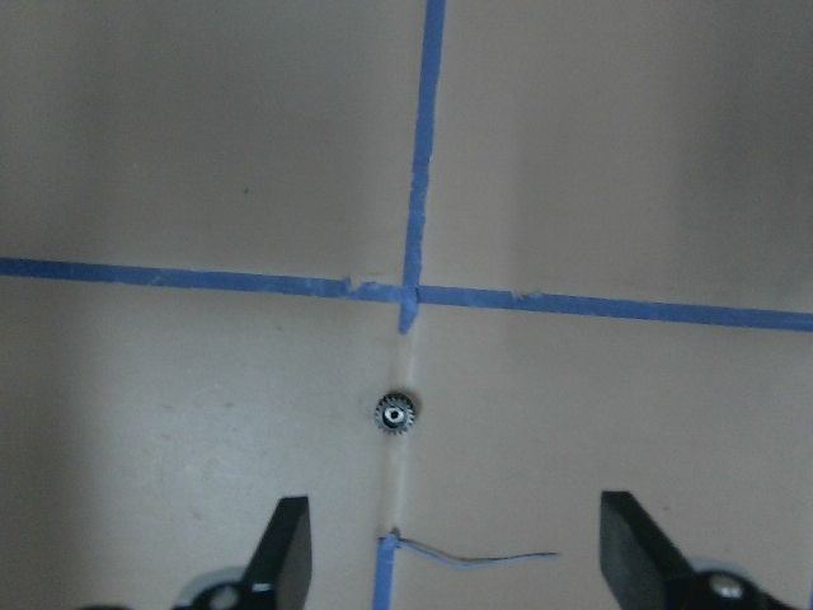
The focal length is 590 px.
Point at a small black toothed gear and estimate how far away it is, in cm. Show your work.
Location: (396, 413)
Edges: (375, 413), (416, 413)
Size in pixels = 416 − 375 = 41 px
Physical size ≈ 2.3 cm
Depth = focal length × physical size ÷ size in pixels = 590 × 2.3 ÷ 41 = 33.1 cm
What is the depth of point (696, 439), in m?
0.327
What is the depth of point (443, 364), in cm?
32.7
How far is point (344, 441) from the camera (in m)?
0.333
